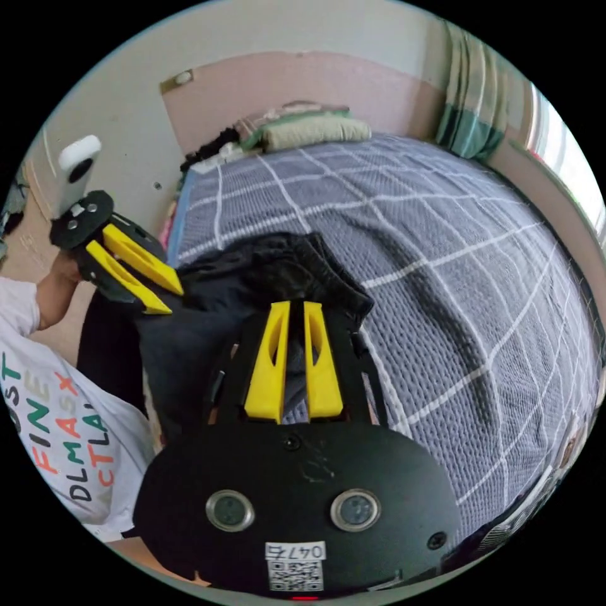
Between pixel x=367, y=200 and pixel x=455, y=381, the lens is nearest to pixel x=455, y=381.
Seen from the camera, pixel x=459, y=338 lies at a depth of 18.6 cm.
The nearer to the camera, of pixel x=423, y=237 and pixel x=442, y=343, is pixel x=442, y=343.
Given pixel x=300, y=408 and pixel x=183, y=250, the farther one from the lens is pixel x=183, y=250.
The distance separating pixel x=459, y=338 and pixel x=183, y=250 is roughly 48.0 cm.
